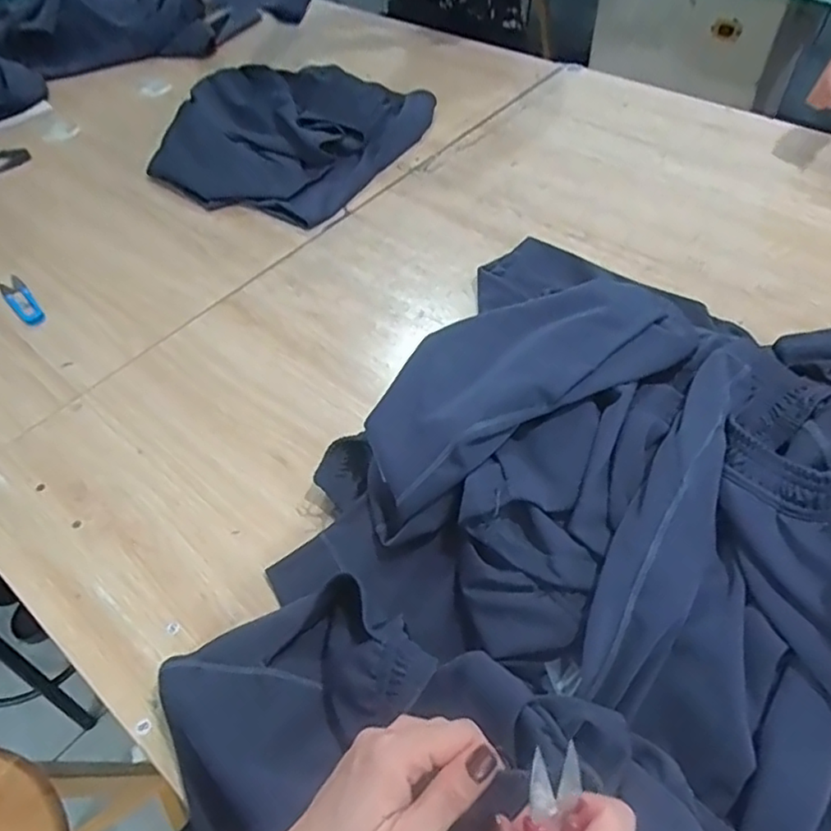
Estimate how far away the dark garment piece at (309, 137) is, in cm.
100.6
